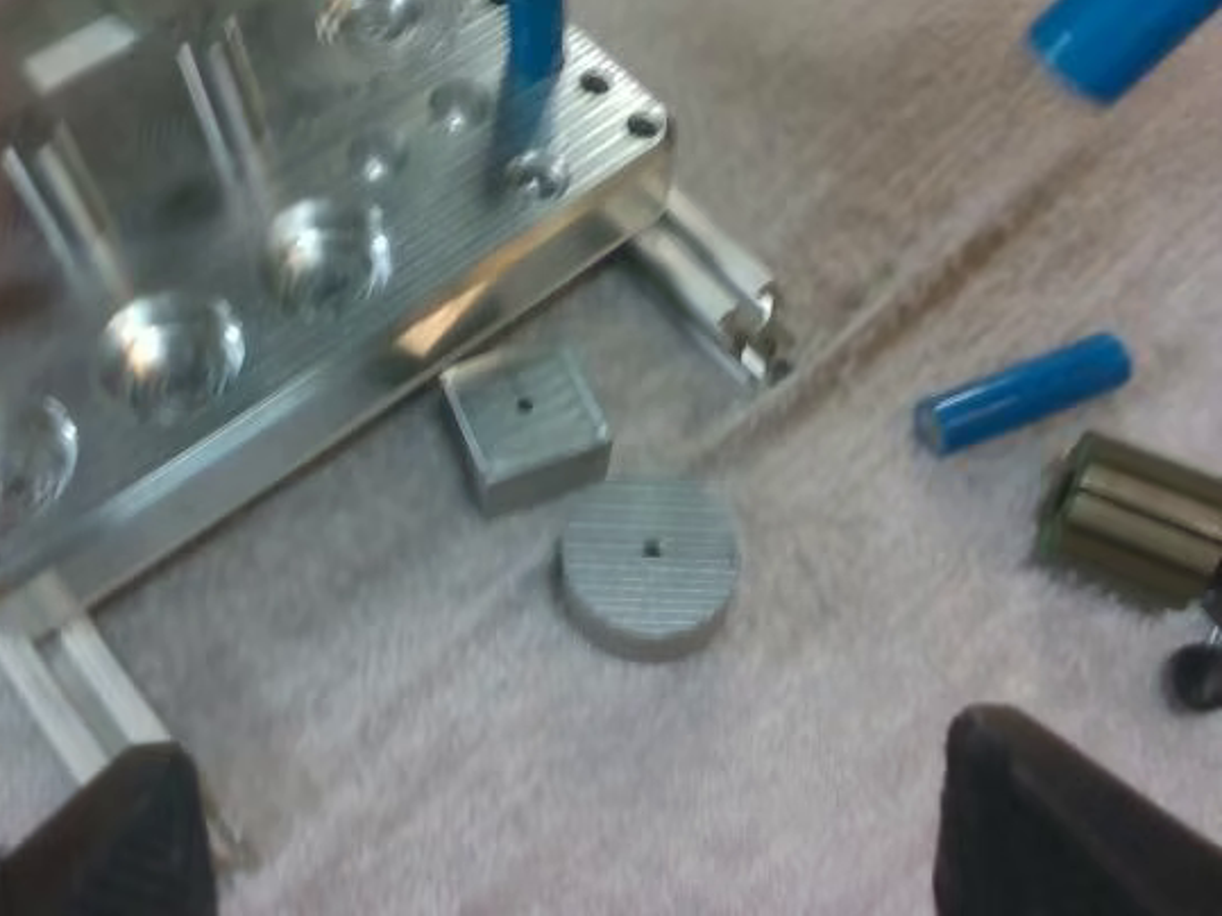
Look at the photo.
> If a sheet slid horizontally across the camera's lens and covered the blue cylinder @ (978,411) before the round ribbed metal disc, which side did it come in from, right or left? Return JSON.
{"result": "right"}
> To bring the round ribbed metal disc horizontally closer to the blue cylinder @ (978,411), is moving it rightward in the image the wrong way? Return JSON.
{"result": "no"}
